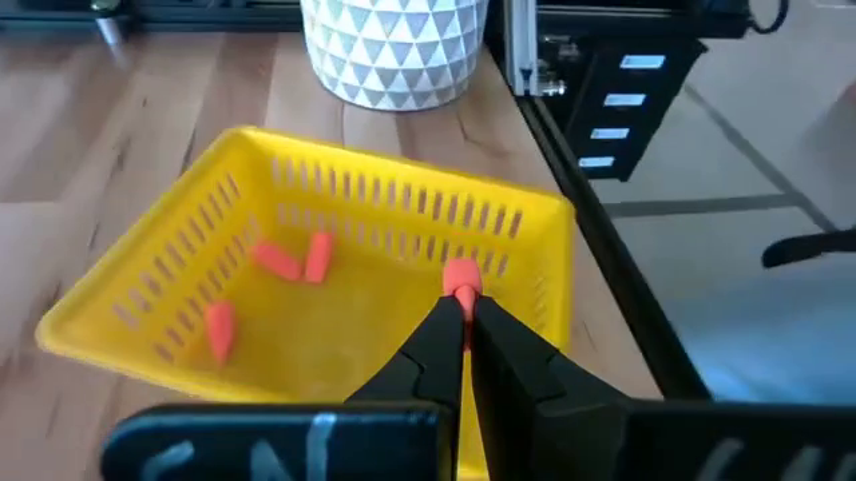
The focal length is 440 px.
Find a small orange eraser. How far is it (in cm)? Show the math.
Position in the image: (218, 311)
Edges: (219, 301), (219, 362)
Apparent size = 362 − 301 = 61 px
True size ≈ 2.7 cm
Distance = focal length × true size / apparent size = 440 × 2.7 / 61 = 19.5 cm
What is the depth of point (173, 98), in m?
0.30
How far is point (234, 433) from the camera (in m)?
0.03
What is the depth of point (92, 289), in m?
0.14
